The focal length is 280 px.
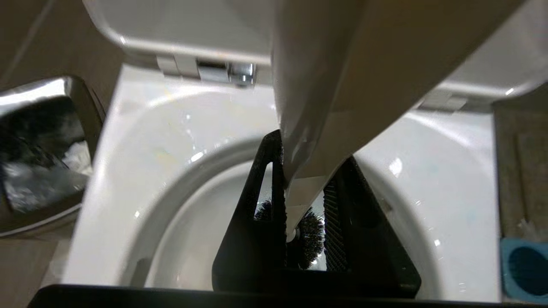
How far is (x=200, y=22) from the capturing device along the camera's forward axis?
23.4 centimetres

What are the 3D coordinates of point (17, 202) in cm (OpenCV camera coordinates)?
(-36.1, 6.7, 38.2)

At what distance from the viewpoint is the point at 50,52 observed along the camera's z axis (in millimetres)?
529

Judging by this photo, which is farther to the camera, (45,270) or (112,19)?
(45,270)

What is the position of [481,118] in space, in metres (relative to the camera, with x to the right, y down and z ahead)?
(0.223, -0.039, 0.295)

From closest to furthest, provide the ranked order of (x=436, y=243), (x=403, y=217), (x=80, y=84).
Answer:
(x=436, y=243) → (x=403, y=217) → (x=80, y=84)

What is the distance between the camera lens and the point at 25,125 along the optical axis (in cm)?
44.5

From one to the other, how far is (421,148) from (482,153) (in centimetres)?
6.6

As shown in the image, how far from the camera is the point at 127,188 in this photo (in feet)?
0.843

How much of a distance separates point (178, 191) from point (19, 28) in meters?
0.463

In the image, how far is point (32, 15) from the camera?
0.485 m

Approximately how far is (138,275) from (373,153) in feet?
0.859

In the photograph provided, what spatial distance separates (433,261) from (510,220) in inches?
21.98

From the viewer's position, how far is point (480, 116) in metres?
0.295

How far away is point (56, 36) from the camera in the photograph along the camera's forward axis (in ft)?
1.765

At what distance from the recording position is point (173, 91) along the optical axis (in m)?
0.290

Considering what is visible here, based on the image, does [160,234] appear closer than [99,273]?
No

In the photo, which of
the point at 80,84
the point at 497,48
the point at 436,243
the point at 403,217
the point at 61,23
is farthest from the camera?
the point at 61,23

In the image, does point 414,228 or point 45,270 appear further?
point 45,270

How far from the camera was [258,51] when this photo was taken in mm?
255

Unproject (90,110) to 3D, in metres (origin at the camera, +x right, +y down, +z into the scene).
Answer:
(-0.283, -0.068, 0.419)

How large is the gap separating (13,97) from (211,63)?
37.1cm

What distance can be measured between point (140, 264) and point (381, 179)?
0.253 metres
